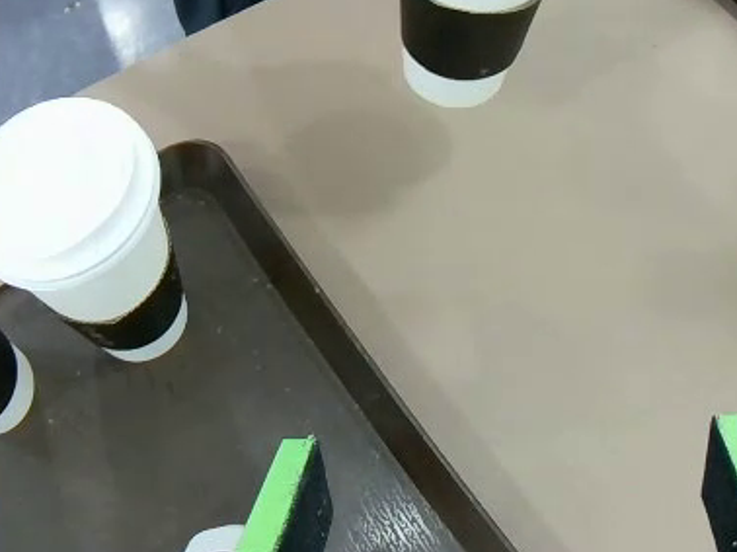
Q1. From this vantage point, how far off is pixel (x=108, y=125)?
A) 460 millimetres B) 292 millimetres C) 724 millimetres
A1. B

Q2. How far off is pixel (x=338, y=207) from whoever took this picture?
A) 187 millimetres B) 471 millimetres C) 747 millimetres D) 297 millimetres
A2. B

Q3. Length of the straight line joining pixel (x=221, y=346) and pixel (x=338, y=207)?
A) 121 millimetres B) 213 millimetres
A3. A

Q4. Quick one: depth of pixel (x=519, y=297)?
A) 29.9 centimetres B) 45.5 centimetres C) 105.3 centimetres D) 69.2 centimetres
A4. B

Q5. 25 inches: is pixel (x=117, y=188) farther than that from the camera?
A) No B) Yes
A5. A

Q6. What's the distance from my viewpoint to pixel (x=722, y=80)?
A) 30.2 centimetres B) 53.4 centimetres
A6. B

